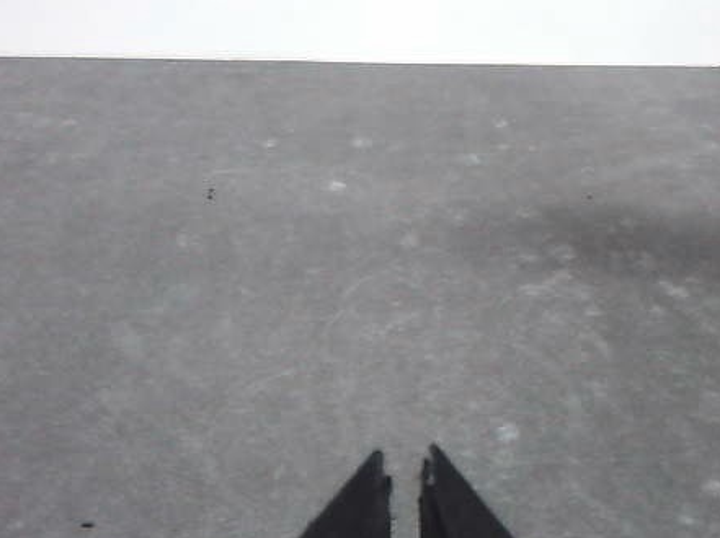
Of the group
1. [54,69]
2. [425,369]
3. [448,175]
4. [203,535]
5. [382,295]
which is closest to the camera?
[203,535]

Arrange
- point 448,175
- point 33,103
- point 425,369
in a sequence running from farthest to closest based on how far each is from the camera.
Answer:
point 33,103 > point 448,175 > point 425,369

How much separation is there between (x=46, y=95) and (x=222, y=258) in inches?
12.38

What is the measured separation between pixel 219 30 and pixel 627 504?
0.575 metres

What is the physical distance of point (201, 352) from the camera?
0.333m

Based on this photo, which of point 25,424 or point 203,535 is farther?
point 25,424

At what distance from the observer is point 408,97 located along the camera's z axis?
0.636 metres

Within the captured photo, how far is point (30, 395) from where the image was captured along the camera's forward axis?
309 mm

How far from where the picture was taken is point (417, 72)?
697 millimetres

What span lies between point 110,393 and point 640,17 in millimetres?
606

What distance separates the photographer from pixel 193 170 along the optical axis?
50.0 centimetres

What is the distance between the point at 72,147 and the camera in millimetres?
531

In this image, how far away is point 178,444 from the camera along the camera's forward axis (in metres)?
0.284

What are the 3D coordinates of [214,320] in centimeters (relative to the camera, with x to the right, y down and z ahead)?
(-6.8, 2.4, 35.4)

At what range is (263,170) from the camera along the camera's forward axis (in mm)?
502

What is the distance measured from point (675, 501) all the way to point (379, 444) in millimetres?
109

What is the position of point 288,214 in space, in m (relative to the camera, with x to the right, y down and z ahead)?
(-0.043, -0.033, 0.449)

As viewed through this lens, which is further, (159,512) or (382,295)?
(382,295)

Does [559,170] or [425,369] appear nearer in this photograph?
[425,369]

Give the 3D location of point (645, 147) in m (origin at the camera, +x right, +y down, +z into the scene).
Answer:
(0.213, -0.091, 0.545)

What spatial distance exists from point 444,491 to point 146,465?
0.194 m

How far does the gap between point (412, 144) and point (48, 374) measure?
1.029ft

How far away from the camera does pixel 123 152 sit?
20.61 inches
